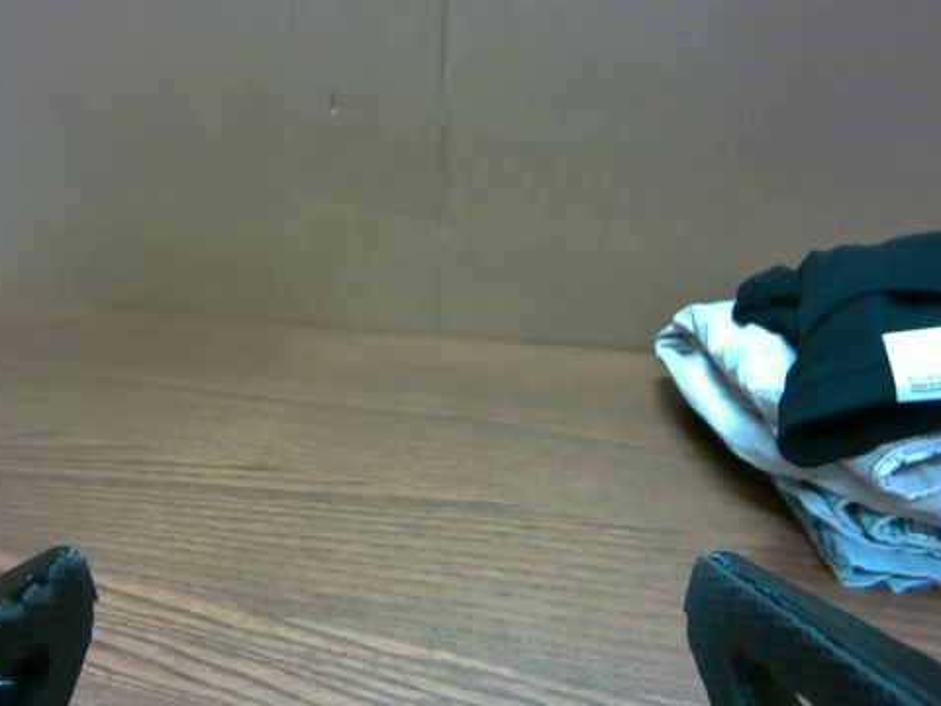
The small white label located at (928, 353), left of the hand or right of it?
It's right for the small white label located at (928, 353).
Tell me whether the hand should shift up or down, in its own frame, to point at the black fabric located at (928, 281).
For pointing at the black fabric located at (928, 281), the required vertical shift in the tool frame is down.
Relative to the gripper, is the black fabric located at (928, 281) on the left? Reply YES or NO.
NO
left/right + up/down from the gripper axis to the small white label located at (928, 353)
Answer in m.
The alignment correction needed for the small white label located at (928, 353) in the end effector's frame is 0.235 m right and 0.045 m down.
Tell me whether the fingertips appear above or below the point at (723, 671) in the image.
In the image, the fingertips are above the point at (723, 671).
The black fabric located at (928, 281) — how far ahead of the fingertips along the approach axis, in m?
0.250 m forward.
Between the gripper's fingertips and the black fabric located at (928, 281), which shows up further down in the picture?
The gripper's fingertips are further down in the picture.
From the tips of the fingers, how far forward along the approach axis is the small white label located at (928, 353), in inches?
7.1 in ahead.
